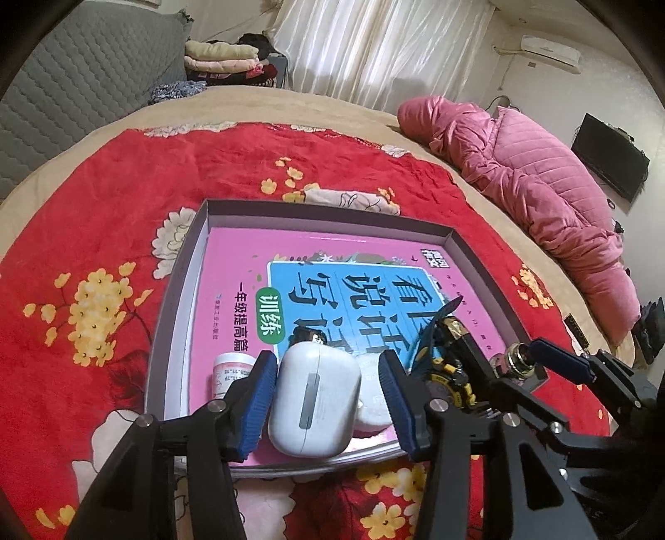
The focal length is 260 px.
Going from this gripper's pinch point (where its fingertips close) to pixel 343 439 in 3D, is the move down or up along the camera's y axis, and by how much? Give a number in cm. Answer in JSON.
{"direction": "down", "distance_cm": 2.6}

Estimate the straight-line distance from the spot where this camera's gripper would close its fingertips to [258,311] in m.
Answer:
0.075

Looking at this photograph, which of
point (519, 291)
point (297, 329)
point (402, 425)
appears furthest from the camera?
point (519, 291)

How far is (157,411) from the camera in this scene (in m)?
0.098

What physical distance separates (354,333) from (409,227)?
0.552 feet

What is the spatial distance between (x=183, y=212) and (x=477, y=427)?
0.285 metres

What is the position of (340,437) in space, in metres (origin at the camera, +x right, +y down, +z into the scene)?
(0.004, 0.059, 0.091)

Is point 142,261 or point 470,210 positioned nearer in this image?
point 142,261

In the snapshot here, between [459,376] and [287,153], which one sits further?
[287,153]

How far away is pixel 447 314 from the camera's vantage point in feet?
0.686

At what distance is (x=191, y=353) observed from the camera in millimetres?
145

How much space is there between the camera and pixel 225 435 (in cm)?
6.3

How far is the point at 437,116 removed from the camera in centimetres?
74.3

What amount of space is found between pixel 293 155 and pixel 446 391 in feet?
1.245

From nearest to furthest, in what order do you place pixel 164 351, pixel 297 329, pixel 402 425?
pixel 402 425 → pixel 164 351 → pixel 297 329

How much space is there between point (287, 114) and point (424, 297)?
0.757 metres

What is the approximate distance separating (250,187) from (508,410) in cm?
32.6

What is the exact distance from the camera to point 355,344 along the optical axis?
181 millimetres

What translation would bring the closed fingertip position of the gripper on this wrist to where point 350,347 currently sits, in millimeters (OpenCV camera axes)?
(15, 6, 49)

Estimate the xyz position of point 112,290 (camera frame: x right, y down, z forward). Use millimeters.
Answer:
(-179, 0, 153)

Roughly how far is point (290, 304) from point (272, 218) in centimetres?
10.2

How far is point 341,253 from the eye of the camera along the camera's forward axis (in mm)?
251

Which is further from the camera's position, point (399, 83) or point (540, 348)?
point (399, 83)

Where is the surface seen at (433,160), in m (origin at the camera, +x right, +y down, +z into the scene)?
(0.345, -0.433, 0.721)

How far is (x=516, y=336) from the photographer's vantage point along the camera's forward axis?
20.7cm

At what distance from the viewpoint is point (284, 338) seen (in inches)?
6.77

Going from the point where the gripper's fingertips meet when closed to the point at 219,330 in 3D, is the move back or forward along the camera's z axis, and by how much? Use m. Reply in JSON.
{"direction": "forward", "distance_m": 0.032}
